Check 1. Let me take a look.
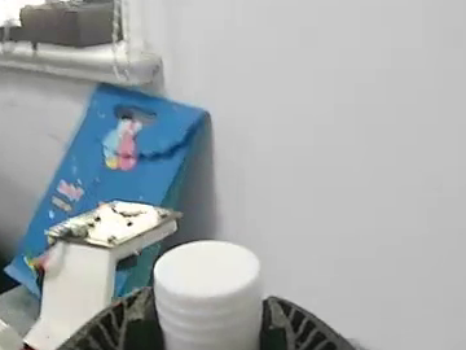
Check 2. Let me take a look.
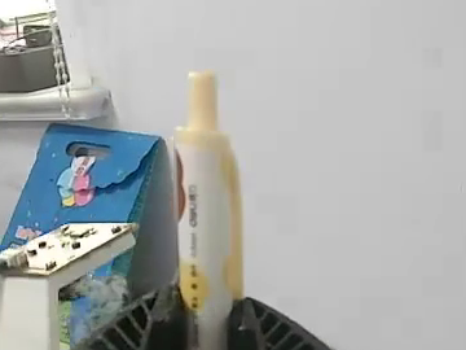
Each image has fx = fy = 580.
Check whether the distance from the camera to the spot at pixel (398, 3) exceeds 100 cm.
no
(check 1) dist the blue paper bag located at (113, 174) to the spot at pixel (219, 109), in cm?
15.4
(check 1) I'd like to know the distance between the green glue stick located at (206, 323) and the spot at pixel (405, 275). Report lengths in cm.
47.3
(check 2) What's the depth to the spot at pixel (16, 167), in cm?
88.3
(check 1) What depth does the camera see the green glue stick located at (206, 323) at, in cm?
11.0
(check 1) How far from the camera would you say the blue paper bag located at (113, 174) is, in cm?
70.2
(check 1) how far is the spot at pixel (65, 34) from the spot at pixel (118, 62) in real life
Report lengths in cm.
16.7
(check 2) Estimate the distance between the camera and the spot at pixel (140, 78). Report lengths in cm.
64.2
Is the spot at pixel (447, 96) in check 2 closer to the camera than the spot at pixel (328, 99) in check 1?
yes
